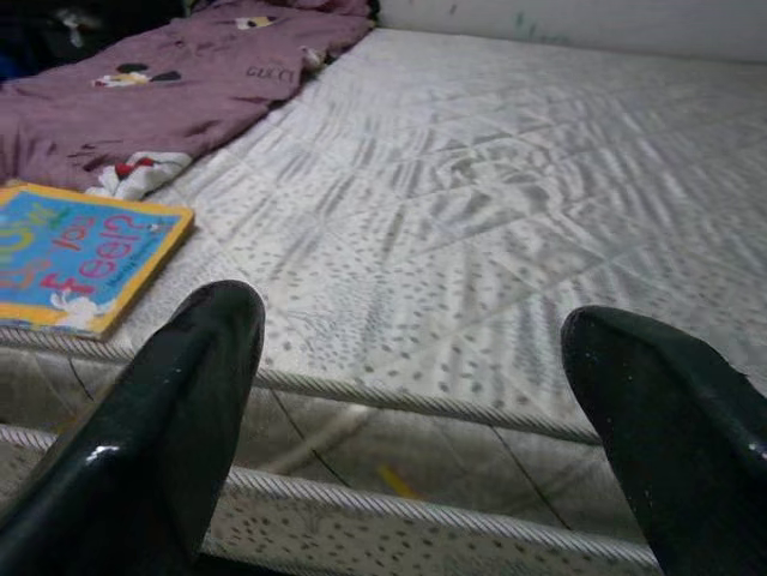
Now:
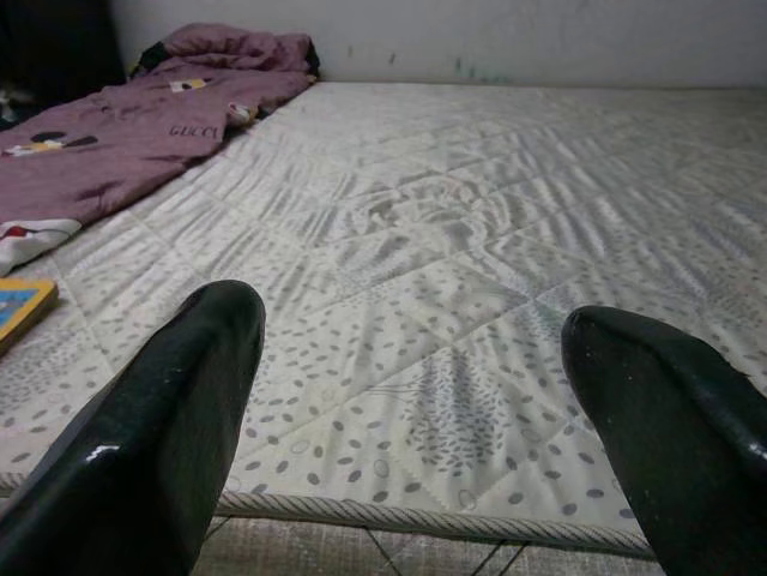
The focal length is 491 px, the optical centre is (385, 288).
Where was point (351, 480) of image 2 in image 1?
[473, 390]
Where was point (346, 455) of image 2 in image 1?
[466, 371]
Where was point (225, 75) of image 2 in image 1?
[288, 14]
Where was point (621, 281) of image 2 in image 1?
[686, 252]
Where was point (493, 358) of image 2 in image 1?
hidden
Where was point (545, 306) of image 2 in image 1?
[620, 268]
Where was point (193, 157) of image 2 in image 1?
[275, 100]
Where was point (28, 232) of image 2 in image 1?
[154, 163]
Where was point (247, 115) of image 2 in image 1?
[318, 60]
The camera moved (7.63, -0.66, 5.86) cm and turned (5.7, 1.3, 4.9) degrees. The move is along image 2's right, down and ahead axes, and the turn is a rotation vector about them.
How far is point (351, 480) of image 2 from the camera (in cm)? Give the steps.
Match in image 1: (473, 390)
Lens distortion: small
Corrected for the turn = (473, 390) rotated by (-5.7, -1.3, -4.9) degrees = (474, 434)
Disparity in x = 474 - 351 = 123 px
Pixels from centre = 474 - 385 = 89 px
Depth = (focal length × move right - pixels from centre × move ahead) / disparity = (491 × 7.63 - 89 × 5.86) / 123 = (3746.33 - 521.54) / 123 = 3224.79 / 123 = 26.2 cm
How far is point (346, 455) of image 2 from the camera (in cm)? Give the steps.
Match in image 1: (466, 371)
Lens distortion: small
Corrected for the turn = (466, 371) rotated by (-5.7, -1.3, -4.9) degrees = (465, 415)
Disparity in x = 465 - 346 = 119 px
Pixels from centre = 465 - 385 = 80 px
Depth = (focal length × move right - pixels from centre × move ahead) / disparity = (491 × 7.63 - 80 × 5.86) / 119 = (3746.33 - 468.8) / 119 = 3277.53 / 119 = 27.5 cm
